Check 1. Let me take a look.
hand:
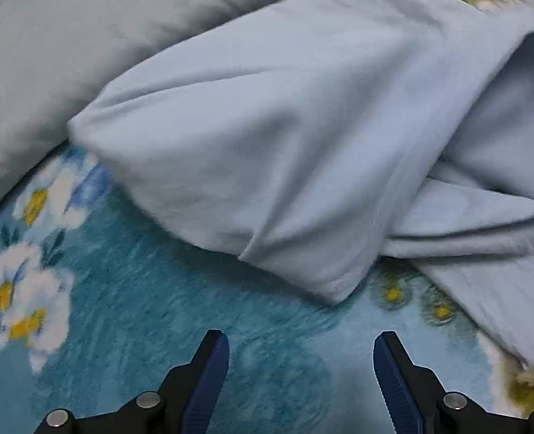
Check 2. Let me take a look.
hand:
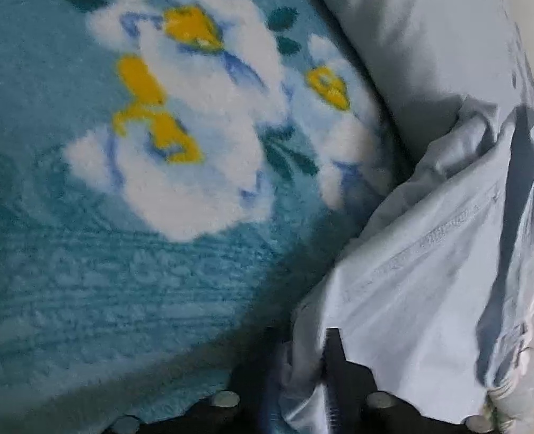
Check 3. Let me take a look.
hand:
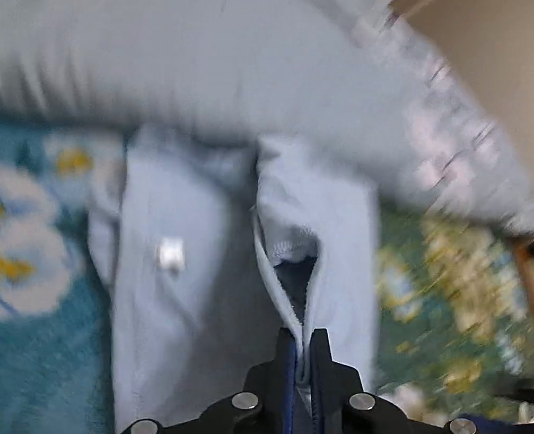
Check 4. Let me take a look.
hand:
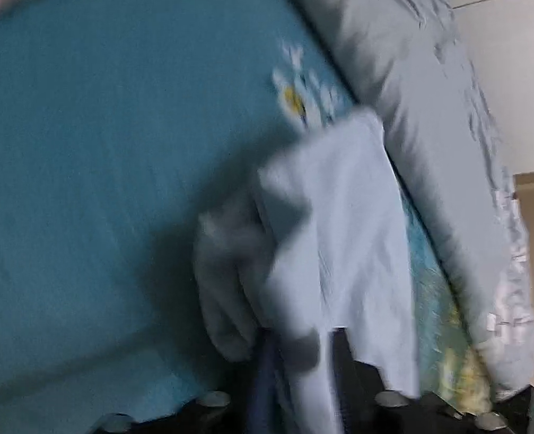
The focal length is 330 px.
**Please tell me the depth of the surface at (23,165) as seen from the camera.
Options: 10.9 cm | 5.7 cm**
10.9 cm

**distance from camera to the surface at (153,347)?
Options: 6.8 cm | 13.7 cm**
13.7 cm

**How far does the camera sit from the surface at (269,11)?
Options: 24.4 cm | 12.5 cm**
24.4 cm

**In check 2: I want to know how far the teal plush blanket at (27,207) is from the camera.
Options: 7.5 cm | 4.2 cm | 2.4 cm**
7.5 cm

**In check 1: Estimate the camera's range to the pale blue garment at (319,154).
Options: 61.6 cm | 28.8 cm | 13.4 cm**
13.4 cm

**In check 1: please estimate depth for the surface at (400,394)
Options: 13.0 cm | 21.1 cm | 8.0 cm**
8.0 cm

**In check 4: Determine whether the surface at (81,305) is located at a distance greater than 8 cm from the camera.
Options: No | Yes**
Yes

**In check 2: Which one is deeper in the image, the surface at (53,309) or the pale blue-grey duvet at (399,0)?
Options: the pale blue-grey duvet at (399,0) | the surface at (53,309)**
the pale blue-grey duvet at (399,0)

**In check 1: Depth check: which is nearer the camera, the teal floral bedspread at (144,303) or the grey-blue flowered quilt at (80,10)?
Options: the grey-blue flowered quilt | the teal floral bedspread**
the teal floral bedspread

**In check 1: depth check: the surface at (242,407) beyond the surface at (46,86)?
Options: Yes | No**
No

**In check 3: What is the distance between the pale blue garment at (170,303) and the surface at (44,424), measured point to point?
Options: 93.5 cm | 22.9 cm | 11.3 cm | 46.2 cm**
11.3 cm

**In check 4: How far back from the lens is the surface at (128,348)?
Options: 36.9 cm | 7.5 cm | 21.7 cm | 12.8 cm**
12.8 cm

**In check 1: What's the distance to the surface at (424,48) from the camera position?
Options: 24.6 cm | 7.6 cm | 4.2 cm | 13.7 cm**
13.7 cm

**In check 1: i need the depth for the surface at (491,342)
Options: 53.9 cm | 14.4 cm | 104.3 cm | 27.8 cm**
14.4 cm

